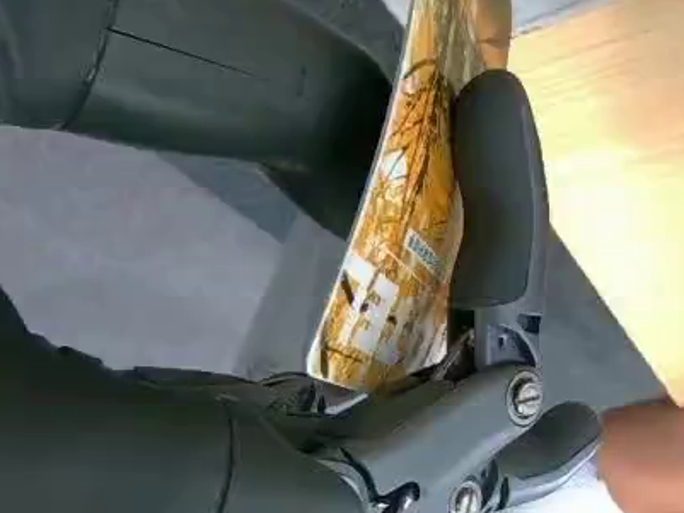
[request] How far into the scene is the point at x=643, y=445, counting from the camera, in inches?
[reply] 21.6
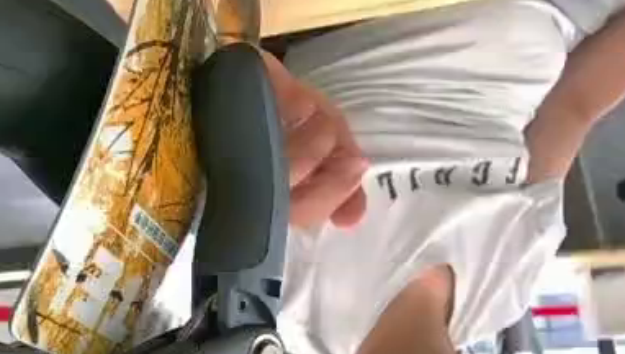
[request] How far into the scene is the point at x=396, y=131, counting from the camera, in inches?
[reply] 33.6
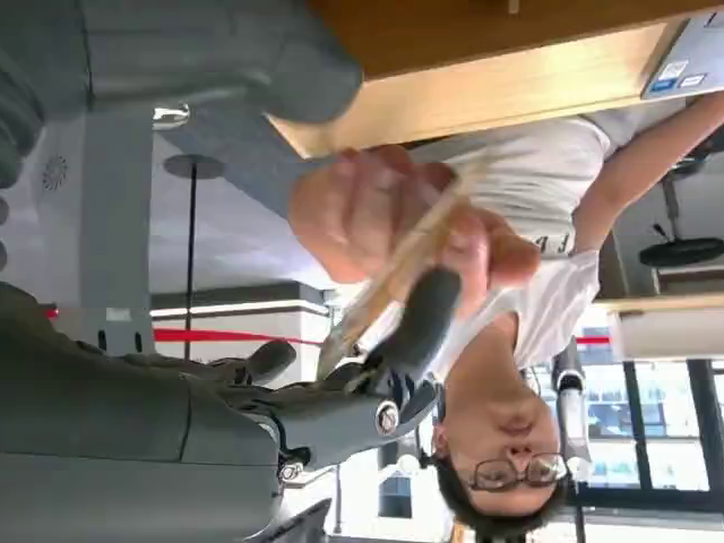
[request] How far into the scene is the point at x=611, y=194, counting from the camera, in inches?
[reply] 36.0
